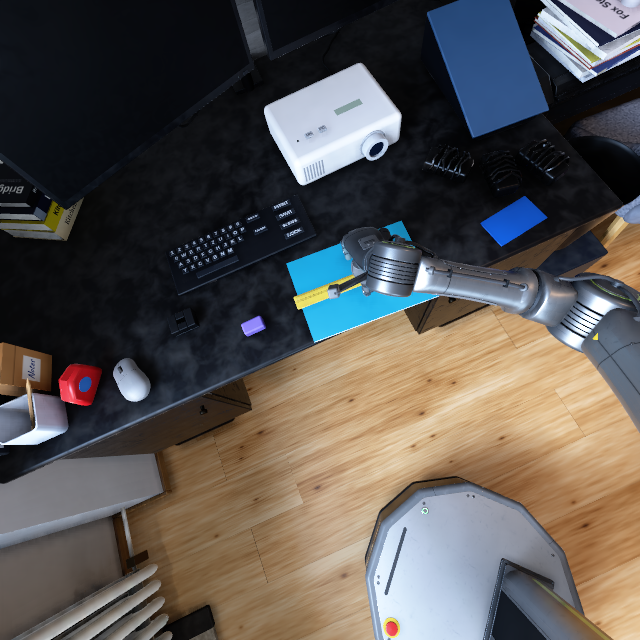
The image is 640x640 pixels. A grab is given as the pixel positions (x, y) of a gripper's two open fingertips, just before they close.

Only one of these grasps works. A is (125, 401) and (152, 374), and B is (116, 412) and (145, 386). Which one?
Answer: A

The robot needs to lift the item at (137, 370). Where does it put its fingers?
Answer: [[127, 401], [142, 362]]

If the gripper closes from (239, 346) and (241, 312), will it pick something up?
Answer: No

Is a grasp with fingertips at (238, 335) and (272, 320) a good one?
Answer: Yes

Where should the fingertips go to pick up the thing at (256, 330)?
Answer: [[250, 317], [258, 336]]

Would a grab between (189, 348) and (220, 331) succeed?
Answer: No

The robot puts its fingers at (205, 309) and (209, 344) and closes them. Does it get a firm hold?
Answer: No

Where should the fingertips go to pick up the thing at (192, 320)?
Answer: [[180, 309], [187, 338]]

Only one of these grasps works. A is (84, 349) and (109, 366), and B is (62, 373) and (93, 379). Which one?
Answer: B

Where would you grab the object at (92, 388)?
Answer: [[70, 404], [80, 362]]

